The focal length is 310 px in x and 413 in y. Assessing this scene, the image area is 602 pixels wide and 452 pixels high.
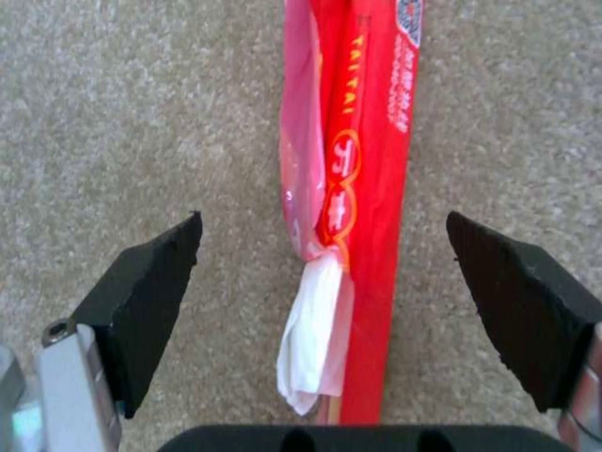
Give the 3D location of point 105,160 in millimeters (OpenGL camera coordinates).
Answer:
(-137, 35, -209)

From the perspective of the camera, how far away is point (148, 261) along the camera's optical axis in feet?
0.28

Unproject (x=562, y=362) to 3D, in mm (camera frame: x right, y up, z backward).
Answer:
(63, -24, -73)

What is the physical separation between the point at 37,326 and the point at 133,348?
0.614 feet

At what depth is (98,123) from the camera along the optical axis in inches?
8.46

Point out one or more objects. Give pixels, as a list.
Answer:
- wrapper (369,156)

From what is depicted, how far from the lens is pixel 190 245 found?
0.370ft

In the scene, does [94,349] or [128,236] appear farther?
[128,236]

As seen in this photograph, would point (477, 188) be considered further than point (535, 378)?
Yes

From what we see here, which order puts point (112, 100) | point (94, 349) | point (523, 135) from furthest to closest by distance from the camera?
point (112, 100)
point (523, 135)
point (94, 349)

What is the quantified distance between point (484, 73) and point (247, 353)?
0.17 metres

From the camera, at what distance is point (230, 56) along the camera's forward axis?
0.654ft

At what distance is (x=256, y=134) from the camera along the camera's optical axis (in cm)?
18.7

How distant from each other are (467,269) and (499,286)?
1.7cm

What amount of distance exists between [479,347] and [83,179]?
25.7 centimetres

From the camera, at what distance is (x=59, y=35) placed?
0.775 ft

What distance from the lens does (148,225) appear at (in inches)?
7.64

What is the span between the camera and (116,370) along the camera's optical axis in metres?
0.07
